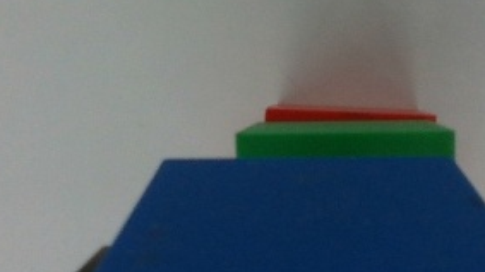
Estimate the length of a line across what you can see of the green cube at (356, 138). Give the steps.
Real size: about 6.1 cm
Opposite edges: (237, 140), (453, 138)
Apparent size = sqrt((453 - 237)^2 + (140 - 138)^2) = 216 px
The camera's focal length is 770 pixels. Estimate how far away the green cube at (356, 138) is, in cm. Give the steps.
Depth = focal length * real size / apparent size = 770 * 6.1 / 216 = 21.7 cm
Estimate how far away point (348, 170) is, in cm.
14.0
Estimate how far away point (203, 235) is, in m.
0.108
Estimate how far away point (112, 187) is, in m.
0.273
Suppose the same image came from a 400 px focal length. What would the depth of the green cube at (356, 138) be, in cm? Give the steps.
Depth = focal length * real size / apparent size = 400 * 6.1 / 216 = 11.3 cm
